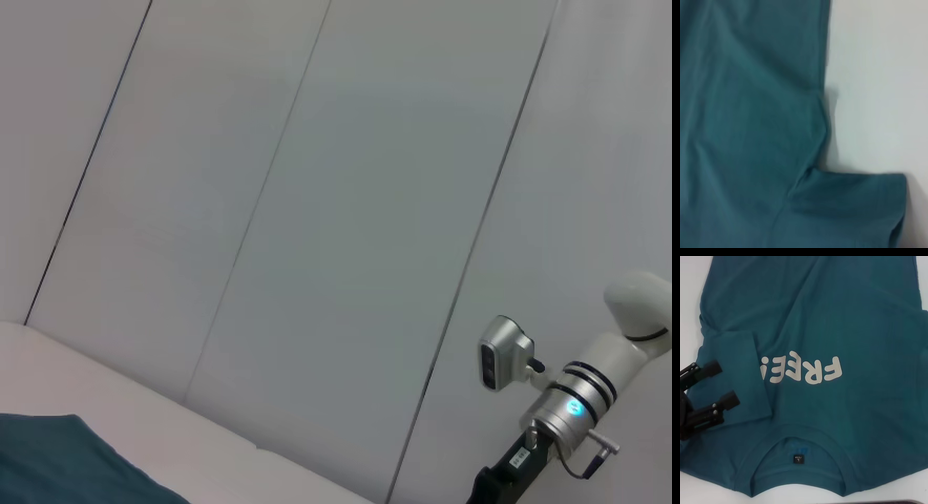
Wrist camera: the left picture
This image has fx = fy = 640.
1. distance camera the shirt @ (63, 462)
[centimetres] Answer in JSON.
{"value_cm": 61.1}
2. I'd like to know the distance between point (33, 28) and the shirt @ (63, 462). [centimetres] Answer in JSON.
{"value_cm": 80.2}
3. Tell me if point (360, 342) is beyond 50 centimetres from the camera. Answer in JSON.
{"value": true}
